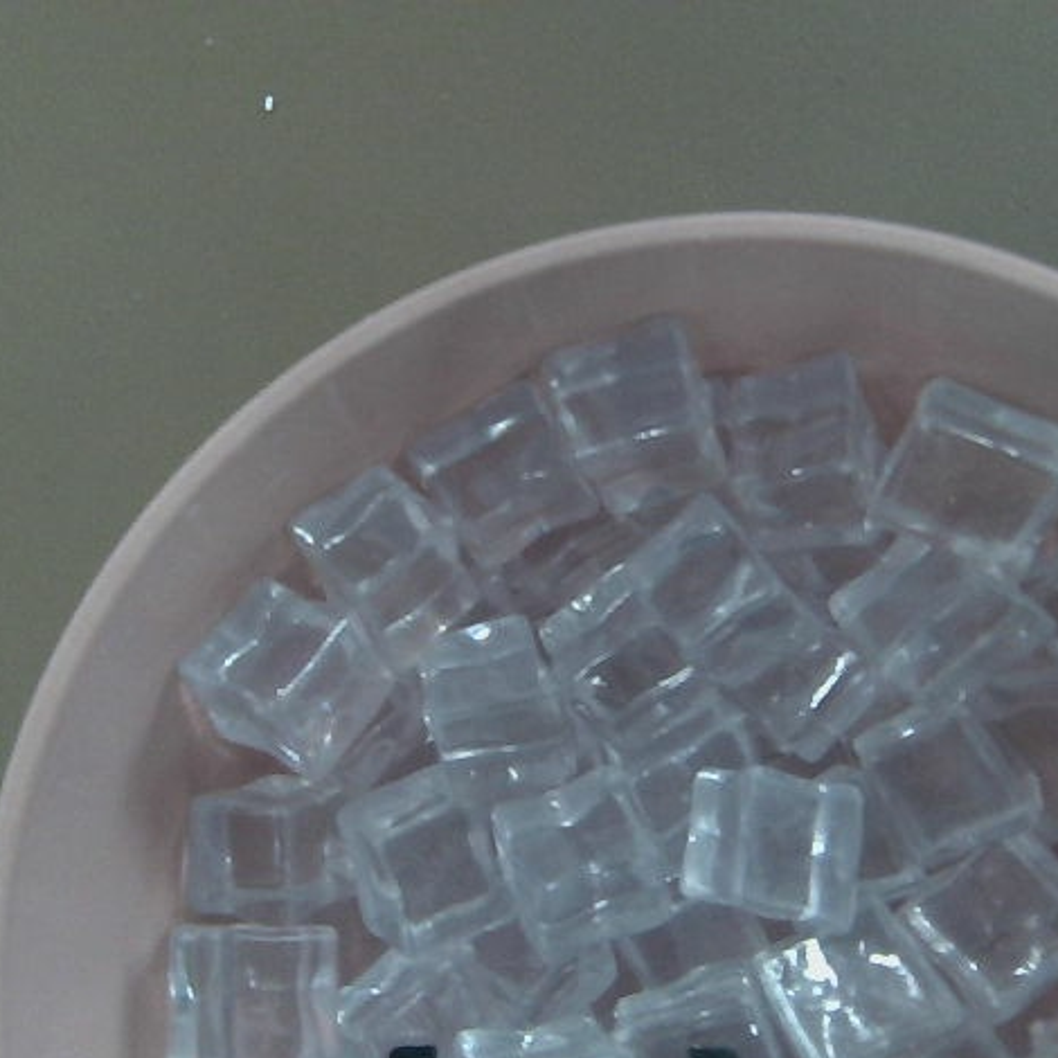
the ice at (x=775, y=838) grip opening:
27 millimetres
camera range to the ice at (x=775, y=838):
172 millimetres
